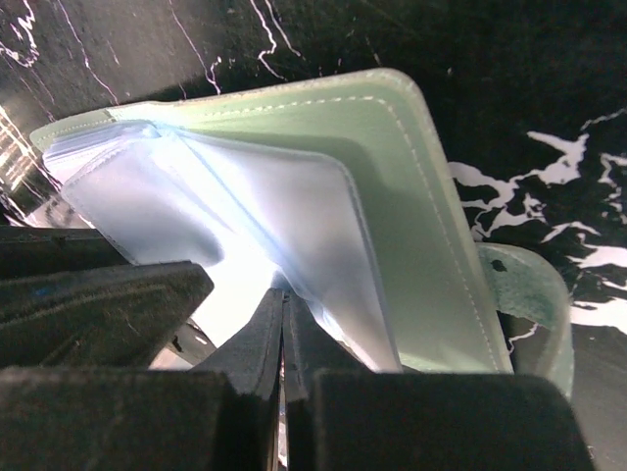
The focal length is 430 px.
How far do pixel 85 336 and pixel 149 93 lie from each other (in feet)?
0.21

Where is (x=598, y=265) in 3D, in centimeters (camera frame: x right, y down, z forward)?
(4.9, 0.5, 7.6)

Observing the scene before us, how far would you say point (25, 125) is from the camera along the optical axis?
0.17 meters

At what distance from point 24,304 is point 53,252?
3.7cm

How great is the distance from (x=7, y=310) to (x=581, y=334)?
120 mm

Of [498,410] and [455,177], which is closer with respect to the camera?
[498,410]

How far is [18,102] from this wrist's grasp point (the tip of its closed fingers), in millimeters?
130

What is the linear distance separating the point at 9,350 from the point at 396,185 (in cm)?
8.8

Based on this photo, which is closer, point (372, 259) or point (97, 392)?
point (97, 392)

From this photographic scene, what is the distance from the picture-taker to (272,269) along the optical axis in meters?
0.13

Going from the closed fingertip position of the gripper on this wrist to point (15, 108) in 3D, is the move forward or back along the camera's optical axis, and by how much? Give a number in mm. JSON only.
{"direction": "forward", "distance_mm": 19}

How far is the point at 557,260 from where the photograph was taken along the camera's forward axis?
79mm

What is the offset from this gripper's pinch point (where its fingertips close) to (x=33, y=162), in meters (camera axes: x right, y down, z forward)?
(-0.133, -0.058, 0.060)

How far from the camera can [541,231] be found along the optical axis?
0.08 meters

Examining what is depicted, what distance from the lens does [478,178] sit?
75 millimetres

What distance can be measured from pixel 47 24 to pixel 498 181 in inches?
4.64

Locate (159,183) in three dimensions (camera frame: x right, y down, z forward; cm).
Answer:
(-4.9, -1.7, 13.2)

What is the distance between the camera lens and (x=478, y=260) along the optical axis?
8.8cm

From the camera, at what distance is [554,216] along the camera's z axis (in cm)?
7.3

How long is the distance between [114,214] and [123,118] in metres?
0.04

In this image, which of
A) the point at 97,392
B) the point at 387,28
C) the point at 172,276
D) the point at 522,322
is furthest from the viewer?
the point at 172,276

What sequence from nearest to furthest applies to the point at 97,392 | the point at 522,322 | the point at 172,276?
1. the point at 97,392
2. the point at 522,322
3. the point at 172,276

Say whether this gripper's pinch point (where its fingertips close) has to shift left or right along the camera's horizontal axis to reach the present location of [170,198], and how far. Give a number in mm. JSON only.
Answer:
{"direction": "left", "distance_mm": 35}

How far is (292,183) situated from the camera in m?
0.10

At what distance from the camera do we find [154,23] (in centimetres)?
8.8

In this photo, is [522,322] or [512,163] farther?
[522,322]

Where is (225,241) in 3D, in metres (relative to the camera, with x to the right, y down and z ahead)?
(-0.028, 0.002, 0.136)
